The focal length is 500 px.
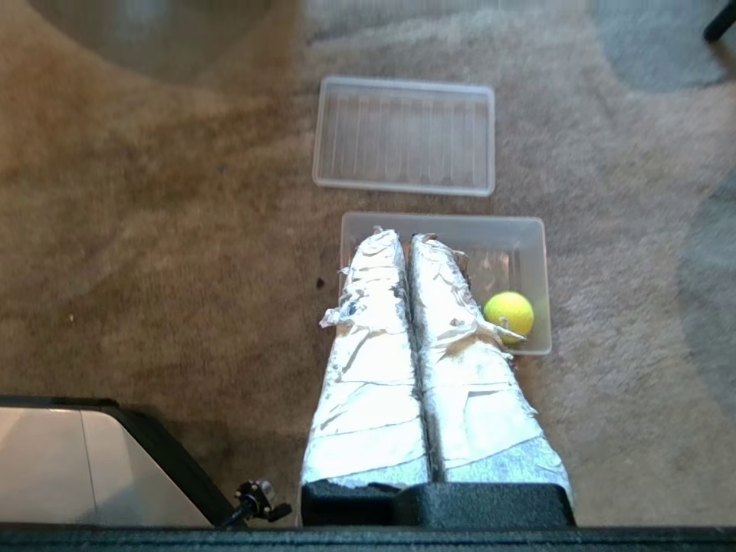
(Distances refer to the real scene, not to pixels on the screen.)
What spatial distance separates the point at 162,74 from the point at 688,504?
0.988m

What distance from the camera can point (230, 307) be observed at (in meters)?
0.698

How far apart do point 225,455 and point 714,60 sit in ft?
3.220

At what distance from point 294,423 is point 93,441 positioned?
28.6 cm

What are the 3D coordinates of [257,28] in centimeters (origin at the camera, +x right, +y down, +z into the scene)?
(-18.3, -40.8, 81.7)

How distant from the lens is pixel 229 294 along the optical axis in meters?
0.703

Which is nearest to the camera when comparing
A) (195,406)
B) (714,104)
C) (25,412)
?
(25,412)

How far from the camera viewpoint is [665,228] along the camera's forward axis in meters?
0.743

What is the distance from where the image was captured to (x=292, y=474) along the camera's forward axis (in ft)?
2.100

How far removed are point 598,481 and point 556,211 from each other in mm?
377

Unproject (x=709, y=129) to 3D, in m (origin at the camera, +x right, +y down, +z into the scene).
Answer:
(0.542, -0.233, 0.789)

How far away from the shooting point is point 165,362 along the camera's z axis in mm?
678

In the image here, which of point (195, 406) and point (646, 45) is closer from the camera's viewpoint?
point (195, 406)

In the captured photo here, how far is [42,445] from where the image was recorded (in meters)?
0.410

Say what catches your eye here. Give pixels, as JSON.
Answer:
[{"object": "clear box", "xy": [529, 254]}]

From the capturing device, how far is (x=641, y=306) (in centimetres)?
71.1

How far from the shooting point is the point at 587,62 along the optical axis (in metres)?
0.814

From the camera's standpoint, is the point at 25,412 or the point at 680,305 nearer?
the point at 25,412
